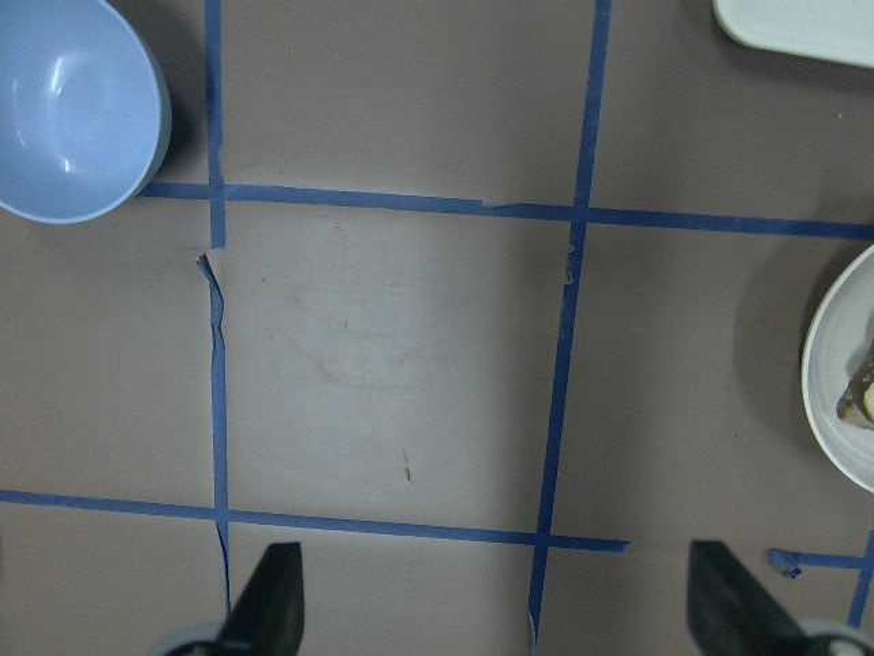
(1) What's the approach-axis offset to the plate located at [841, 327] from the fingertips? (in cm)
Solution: roughly 26.3 centimetres
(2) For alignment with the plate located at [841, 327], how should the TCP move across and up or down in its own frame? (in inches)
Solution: right 9.8 inches; up 1.2 inches
